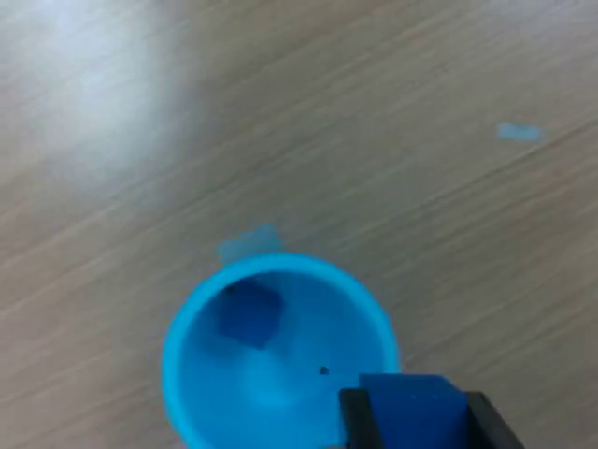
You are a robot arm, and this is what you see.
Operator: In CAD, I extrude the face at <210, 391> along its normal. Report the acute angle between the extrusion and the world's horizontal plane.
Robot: roughly 9°
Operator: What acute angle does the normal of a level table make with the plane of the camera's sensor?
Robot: roughly 84°
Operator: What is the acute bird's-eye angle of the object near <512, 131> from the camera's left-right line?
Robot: roughly 6°
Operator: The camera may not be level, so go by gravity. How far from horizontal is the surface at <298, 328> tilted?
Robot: roughly 2°
